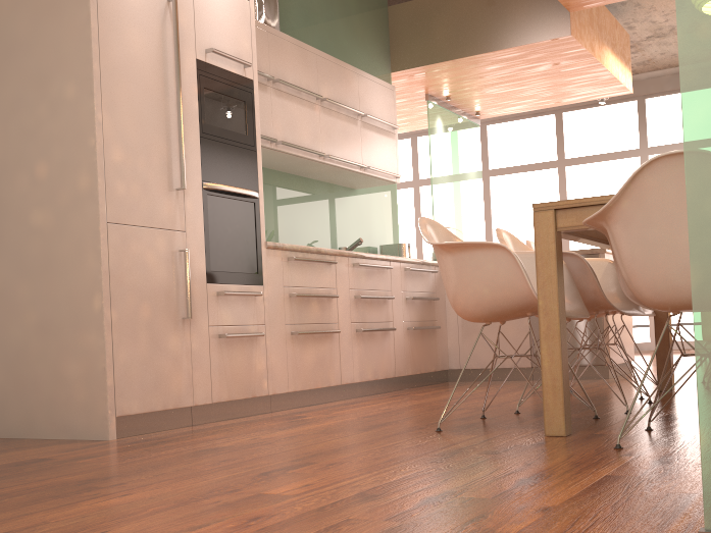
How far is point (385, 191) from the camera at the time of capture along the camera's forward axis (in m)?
7.57

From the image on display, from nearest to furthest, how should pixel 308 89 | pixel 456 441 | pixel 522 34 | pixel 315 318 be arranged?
pixel 456 441 → pixel 315 318 → pixel 308 89 → pixel 522 34

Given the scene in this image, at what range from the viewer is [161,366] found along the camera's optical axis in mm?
3950

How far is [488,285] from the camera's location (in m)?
3.35

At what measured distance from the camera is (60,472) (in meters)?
2.76

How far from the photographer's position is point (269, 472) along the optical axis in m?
2.56

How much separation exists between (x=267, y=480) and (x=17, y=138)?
2.29 m

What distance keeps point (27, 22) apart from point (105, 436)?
1.82 meters

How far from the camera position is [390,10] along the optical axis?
25.9 ft

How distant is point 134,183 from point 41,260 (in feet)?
1.70

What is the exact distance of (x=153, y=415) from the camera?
390cm

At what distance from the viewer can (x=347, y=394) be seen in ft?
17.7

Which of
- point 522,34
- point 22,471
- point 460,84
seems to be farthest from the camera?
point 460,84

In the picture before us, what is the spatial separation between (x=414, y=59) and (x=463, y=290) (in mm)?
4702

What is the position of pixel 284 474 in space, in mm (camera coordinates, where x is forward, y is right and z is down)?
(2510, -202, 588)

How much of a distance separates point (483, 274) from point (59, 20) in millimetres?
2089

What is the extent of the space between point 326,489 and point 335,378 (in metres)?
3.02

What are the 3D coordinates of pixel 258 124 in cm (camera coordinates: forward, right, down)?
(478, -51, -74)

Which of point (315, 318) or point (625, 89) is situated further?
point (625, 89)

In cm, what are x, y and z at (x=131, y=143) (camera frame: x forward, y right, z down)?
(391, -97, -53)

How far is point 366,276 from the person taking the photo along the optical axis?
568cm

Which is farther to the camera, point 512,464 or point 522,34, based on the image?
point 522,34

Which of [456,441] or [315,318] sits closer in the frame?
[456,441]
